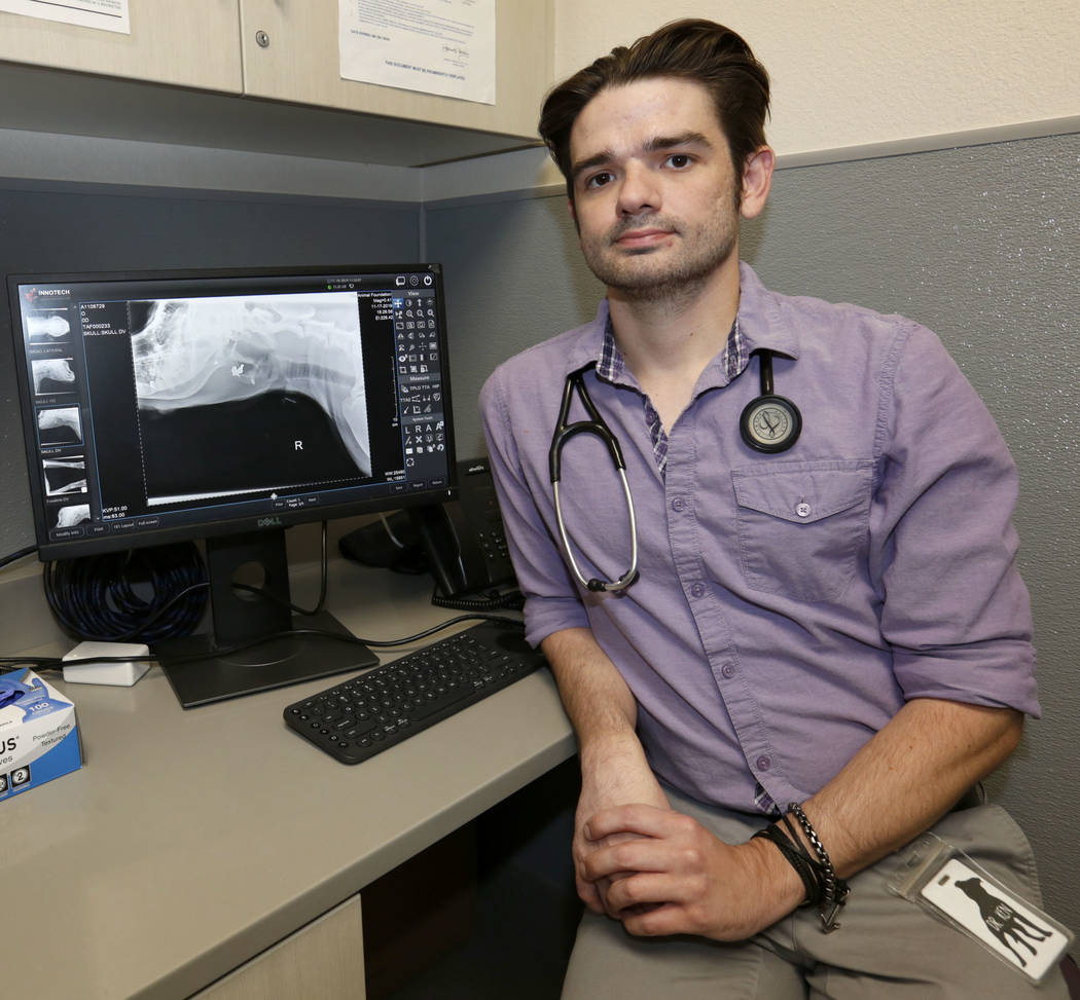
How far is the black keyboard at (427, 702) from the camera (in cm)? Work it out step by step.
Edges: (307, 741), (529, 644)
Physical size ≈ 27.8 cm
Apparent size = √((529 − 307)² + (741 − 644)²) = 242 px
Focal length ≈ 850 px
Distance = focal length × physical size ÷ apparent size = 850 × 27.8 ÷ 242 = 97.6 cm
